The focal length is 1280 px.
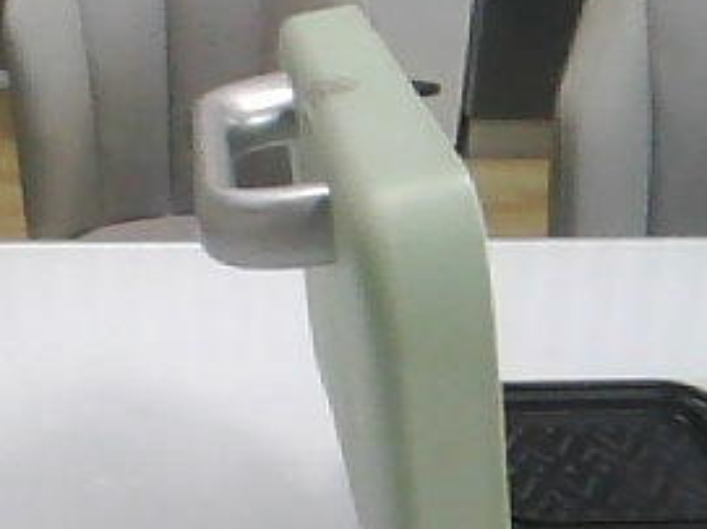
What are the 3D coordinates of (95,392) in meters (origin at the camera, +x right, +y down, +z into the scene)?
(-0.144, 0.071, 0.704)

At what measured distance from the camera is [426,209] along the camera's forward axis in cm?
30.6

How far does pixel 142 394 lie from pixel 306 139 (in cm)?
34.0

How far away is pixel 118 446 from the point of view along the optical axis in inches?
25.60

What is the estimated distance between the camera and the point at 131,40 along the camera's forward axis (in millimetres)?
1707

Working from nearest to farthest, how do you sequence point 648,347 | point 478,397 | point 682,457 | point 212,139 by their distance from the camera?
1. point 478,397
2. point 212,139
3. point 682,457
4. point 648,347

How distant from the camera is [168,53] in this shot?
1748 mm

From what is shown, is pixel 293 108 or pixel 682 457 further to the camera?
pixel 682 457

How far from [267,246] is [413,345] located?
6.3 cm

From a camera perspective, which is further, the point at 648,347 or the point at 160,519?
the point at 648,347

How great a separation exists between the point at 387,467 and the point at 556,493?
0.22 metres

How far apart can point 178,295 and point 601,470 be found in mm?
358

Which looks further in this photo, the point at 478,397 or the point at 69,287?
the point at 69,287

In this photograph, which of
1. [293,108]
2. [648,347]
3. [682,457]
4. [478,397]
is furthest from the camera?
[648,347]

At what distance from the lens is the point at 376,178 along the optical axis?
32.0 cm

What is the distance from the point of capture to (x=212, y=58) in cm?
174.7

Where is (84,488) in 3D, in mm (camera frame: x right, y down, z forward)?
(-131, 110, 613)

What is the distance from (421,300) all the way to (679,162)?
3.846 feet

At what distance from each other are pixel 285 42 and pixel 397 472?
0.672 feet

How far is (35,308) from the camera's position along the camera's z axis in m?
0.80

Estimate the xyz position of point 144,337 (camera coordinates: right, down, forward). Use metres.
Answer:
(-0.126, 0.044, 0.768)

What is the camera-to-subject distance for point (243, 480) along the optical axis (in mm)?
628

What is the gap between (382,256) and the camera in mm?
303
